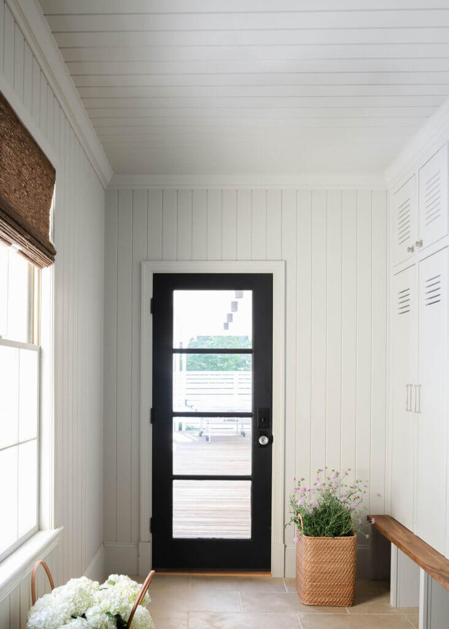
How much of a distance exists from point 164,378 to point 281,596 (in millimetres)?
1510

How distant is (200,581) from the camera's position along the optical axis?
3.69 meters

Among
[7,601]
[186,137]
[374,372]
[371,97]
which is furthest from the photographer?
[374,372]

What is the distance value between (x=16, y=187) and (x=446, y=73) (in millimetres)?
1841

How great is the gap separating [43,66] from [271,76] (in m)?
0.95

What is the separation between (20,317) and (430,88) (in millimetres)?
2060

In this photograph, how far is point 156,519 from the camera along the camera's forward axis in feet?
12.7

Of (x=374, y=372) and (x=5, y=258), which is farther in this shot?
(x=374, y=372)

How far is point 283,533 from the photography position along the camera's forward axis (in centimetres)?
384

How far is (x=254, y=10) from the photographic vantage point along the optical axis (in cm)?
208

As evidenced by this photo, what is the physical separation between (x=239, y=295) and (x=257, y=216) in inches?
21.6

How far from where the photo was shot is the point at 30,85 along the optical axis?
2.21m

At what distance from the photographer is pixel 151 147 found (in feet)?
11.3

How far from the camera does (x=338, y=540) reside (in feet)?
11.1

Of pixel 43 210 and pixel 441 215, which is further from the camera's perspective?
pixel 441 215

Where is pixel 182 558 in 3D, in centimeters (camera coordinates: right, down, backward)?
(-28, 160, -385)

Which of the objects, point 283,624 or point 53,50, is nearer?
point 53,50

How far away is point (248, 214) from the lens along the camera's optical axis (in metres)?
3.96

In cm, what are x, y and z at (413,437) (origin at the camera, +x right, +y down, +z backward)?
(108, 70, -334)

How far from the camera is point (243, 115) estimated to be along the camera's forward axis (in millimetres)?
2963

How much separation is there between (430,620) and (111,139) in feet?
9.97

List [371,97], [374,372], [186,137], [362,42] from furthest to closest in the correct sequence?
[374,372] → [186,137] → [371,97] → [362,42]

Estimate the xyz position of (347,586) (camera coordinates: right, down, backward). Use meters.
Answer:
(0.71, 1.56, -3.37)
